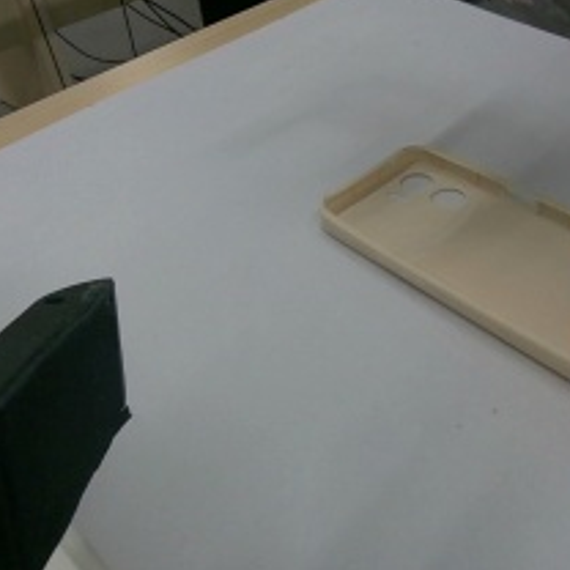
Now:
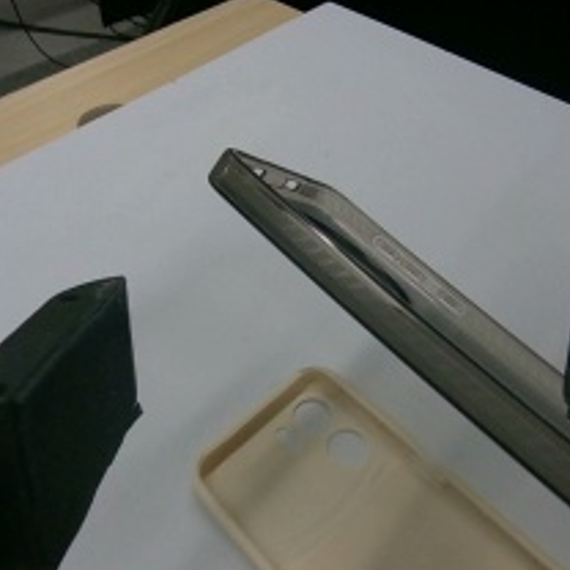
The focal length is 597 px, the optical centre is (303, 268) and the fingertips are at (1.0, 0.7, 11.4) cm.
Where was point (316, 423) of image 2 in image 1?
[421, 188]
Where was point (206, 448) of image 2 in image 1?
[329, 193]
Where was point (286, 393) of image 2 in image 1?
[393, 163]
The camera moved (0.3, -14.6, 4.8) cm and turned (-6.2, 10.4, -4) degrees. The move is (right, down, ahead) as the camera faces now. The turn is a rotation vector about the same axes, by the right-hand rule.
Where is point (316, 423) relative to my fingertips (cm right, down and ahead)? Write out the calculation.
Same point in image 1: (421, 188)
Lens distortion: small
With the camera's turn undone = (421, 188) rotated by (6.2, -10.4, 4) degrees = (320, 128)
Parallax in y = 128 - 423 = -295 px
Pixels from centre = 128 - 268 = -140 px
Depth = (focal length · move down - pixels from centre · move ahead) / parallax = (597 · (-14.6) - (-140) · 4.8) / (-295) = (-8716.2 - (-672)) / (-295) = -8044.2 / (-295) = 27.3 cm
Right of the camera = (x - centre x) · depth / focal length = (316 - 303) · 27.3 / 597 = 0.6 cm
Down from the camera = (y - centre y) · depth / focal length = (423 - 268) · 27.3 / 597 = 7.1 cm
Offset = (right, down, depth) - fingertips = (0.6, 7.1, 27.3) - (1.0, 0.7, 11.4) = (-0.4, 6.4, 15.9) cm
Between the fingers? no
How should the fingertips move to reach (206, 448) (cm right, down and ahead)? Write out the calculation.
Same point in image 1: (329, 193)
Lens distortion: small
With the camera's turn undone = (329, 193) rotated by (6.2, -10.4, 4) degrees = (227, 123)
Parallax in y = 123 - 448 = -325 px
Pixels from centre = 123 - 268 = -145 px
Depth = (focal length · move down - pixels from centre · move ahead) / parallax = (597 · (-14.6) - (-145) · 4.8) / (-325) = (-8716.2 - (-696)) / (-325) = -8020.2 / (-325) = 24.7 cm
Right of the camera = (x - centre x) · depth / focal length = (206 - 303) · 24.7 / 597 = -4.0 cm
Down from the camera = (y - centre y) · depth / focal length = (448 - 268) · 24.7 / 597 = 7.4 cm
Offset = (right, down, depth) - fingertips = (-4.0, 7.4, 24.7) - (1.0, 0.7, 11.4) = (-5.0, 6.7, 13.3) cm
Between the fingers? no
